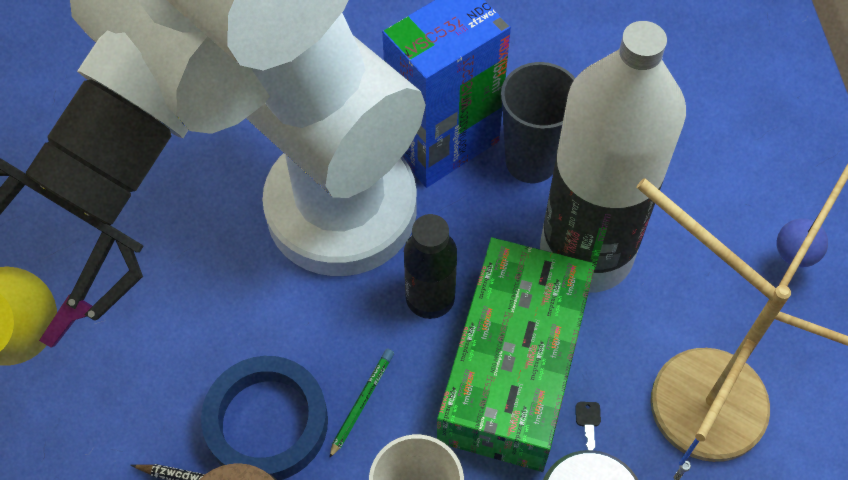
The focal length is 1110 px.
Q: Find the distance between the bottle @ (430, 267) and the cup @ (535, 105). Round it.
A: approximately 0.22 metres
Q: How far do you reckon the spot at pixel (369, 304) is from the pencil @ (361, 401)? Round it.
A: approximately 0.10 metres
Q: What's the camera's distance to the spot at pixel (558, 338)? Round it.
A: approximately 0.92 metres
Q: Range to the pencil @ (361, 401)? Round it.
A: approximately 0.95 metres
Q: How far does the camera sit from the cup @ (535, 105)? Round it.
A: approximately 1.04 metres
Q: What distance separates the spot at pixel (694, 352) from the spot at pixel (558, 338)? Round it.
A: approximately 0.13 metres
